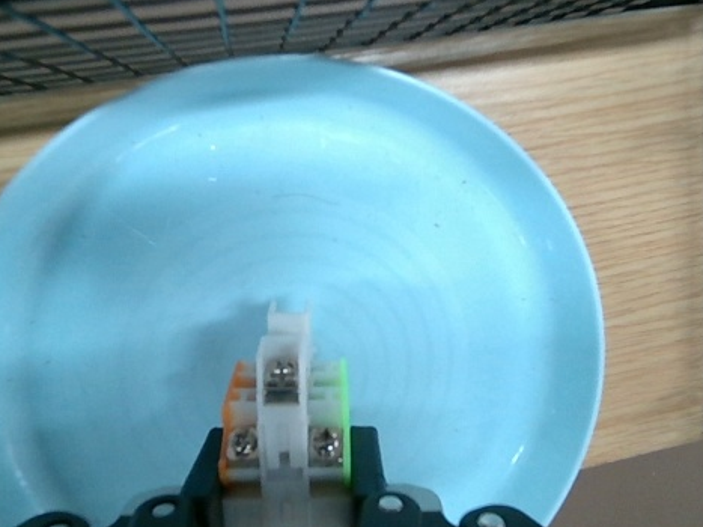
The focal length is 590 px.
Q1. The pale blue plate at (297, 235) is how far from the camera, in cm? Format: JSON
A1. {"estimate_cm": 18}

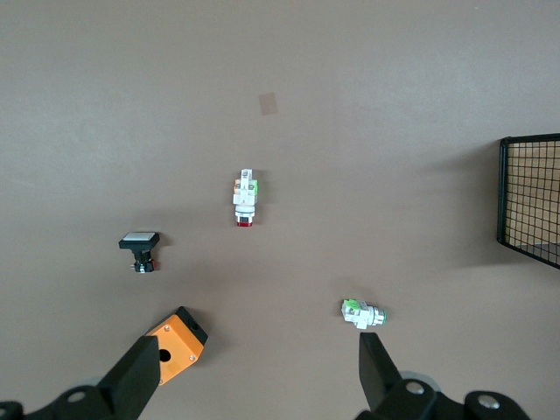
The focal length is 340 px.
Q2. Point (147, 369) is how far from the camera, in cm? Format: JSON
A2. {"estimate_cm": 14}

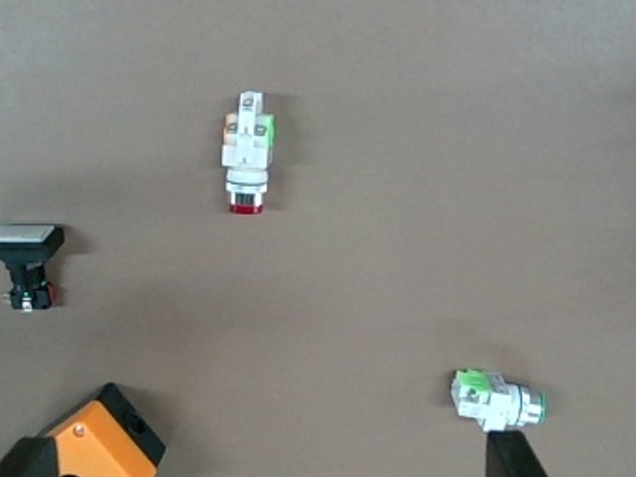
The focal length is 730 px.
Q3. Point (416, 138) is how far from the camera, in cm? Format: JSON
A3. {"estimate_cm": 51}

